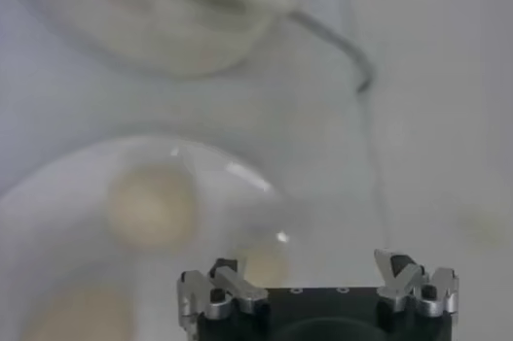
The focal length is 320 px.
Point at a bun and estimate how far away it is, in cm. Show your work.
Location: (152, 206)
Edge pixels: (153, 163), (153, 248)
Span in pixels = 248 - 163 = 85 px
True span ≈ 8.4 cm
Depth = focal length * true span / span in pixels = 320 * 8.4 / 85 = 31.6 cm
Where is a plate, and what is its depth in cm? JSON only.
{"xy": [41, 195], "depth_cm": 26.6}
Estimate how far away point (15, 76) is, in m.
0.29
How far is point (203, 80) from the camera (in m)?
0.39
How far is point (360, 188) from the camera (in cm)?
49.7
